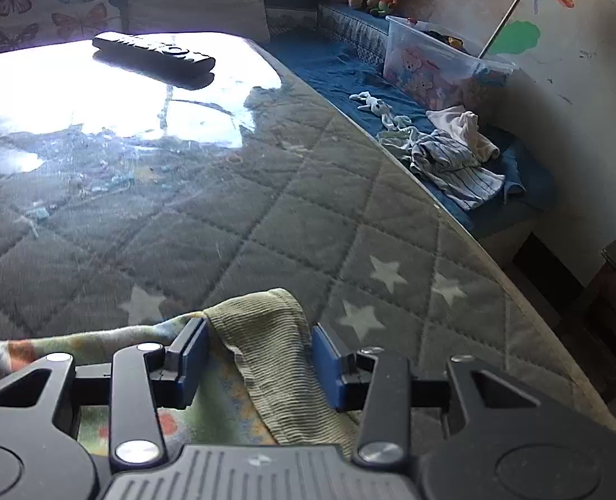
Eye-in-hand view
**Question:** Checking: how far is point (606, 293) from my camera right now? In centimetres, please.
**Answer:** approximately 90.2 cm

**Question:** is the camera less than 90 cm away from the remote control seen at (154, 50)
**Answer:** yes

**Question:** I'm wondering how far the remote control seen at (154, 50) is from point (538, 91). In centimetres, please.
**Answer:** approximately 124.4 cm

